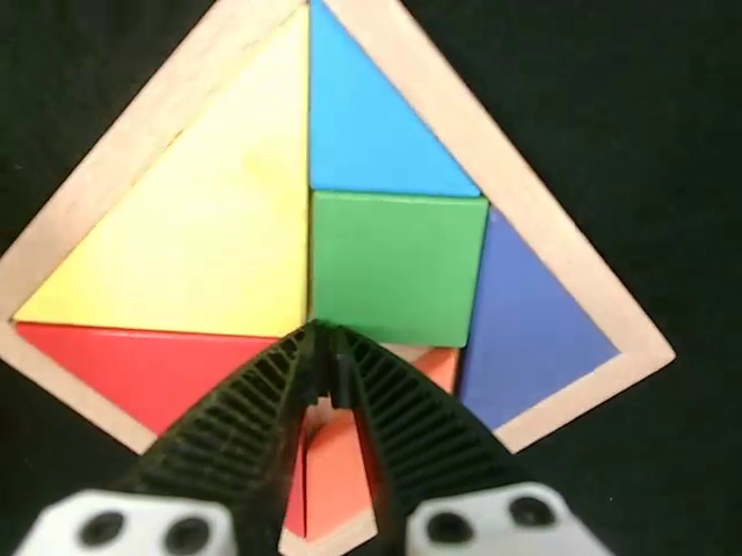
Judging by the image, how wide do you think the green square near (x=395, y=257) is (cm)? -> 3.9
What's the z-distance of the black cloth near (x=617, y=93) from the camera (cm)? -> 10.9
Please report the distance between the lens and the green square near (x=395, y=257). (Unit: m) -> 0.125
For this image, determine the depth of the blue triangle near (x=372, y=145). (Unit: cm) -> 11.3
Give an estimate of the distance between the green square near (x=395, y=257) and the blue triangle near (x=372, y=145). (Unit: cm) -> 2.7
